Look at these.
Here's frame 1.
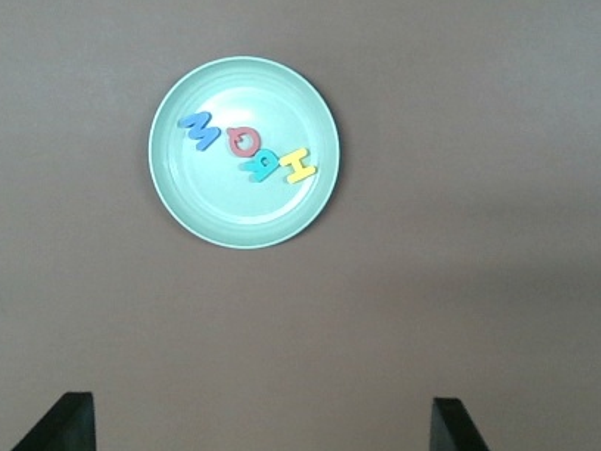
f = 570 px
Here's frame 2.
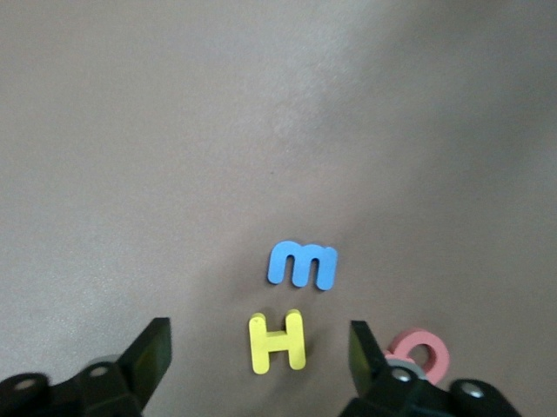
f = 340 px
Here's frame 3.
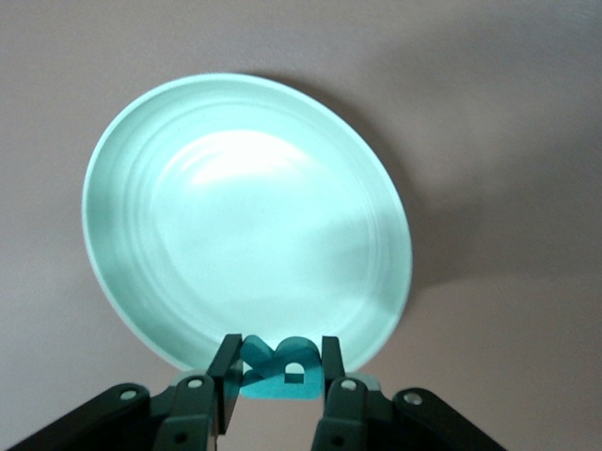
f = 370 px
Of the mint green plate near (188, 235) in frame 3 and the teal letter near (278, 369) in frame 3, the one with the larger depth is the mint green plate.
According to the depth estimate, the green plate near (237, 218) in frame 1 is 622 mm from the camera.
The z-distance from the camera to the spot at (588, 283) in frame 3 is 199 mm.
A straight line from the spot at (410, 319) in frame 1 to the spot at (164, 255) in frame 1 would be 284 mm long.
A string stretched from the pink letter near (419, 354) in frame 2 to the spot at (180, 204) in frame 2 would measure 165 mm.
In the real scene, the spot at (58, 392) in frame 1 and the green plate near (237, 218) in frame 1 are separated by 299 mm, point to point.
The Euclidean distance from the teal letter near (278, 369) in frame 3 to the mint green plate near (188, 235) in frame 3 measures 127 mm.
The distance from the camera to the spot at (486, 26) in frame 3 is 169 mm.
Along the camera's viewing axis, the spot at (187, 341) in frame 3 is 260 mm out.
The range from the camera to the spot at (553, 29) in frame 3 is 164 mm.
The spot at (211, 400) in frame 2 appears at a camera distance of 189 mm.
